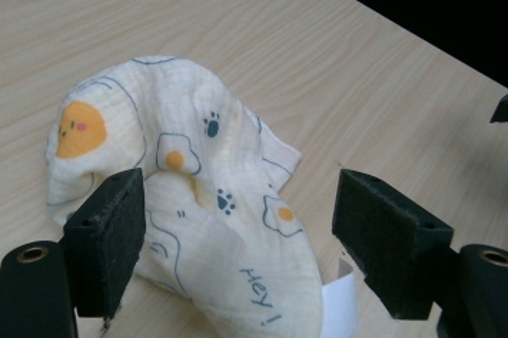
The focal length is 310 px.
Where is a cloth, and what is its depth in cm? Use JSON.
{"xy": [196, 192], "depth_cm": 15.6}
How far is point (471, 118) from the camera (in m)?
0.290
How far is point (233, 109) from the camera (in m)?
0.199
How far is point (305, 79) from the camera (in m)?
0.283
